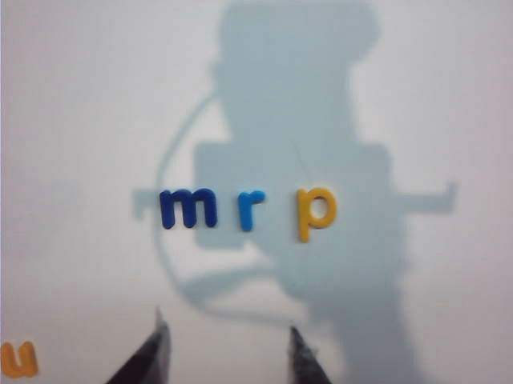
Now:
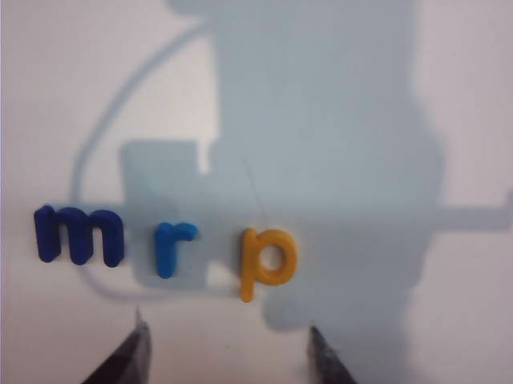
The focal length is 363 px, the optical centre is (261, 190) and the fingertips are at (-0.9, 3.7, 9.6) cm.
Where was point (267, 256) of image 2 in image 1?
[315, 206]
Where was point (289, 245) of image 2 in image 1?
[330, 195]
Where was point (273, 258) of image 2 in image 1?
[320, 207]
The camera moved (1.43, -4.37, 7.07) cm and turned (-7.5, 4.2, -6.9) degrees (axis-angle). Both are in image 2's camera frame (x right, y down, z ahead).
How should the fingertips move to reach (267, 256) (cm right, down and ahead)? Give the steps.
Match in image 1: (315, 206)
Lens distortion: small
With the camera's turn undone = (315, 206) rotated by (7.5, -4.2, 6.9) degrees = (289, 163)
Parallax in y = 163 - 256 = -93 px
Pixels from centre = 163 - 190 = -27 px
Depth = (focal length * move down - pixels from centre * move ahead) / parallax = (363 * (-4.37) - (-27) * 7.07) / (-93) = (-1586.31 - (-190.89)) / (-93) = -1395.42 / (-93) = 15.0 cm
Right of the camera = (x - centre x) * depth / focal length = (267 - 261) * 15.0 / 363 = 0.2 cm
Down from the camera = (y - centre y) * depth / focal length = (256 - 190) * 15.0 / 363 = 2.7 cm
From the fingertips = (right, down, depth) - fingertips = (0.2, 2.7, 15.0) - (-0.9, 3.7, 9.6) = (1.1, -1.0, 5.4) cm
Is that point where the fingertips would close? no
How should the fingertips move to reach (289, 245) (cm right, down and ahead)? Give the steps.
Match in image 1: (330, 195)
Lens distortion: small
With the camera's turn undone = (330, 195) rotated by (7.5, -4.2, 6.9) degrees = (305, 154)
Parallax in y = 154 - 245 = -91 px
Pixels from centre = 154 - 190 = -36 px
Depth = (focal length * move down - pixels from centre * move ahead) / parallax = (363 * (-4.37) - (-36) * 7.07) / (-91) = (-1586.31 - (-254.52)) / (-91) = -1331.79 / (-91) = 14.6 cm
Right of the camera = (x - centre x) * depth / focal length = (289 - 261) * 14.6 / 363 = 1.1 cm
Down from the camera = (y - centre y) * depth / focal length = (245 - 190) * 14.6 / 363 = 2.2 cm
From the fingertips = (right, down, depth) - fingertips = (1.1, 2.2, 14.6) - (-0.9, 3.7, 9.6) = (2.0, -1.5, 5.0) cm
Is that point where the fingertips would close? no
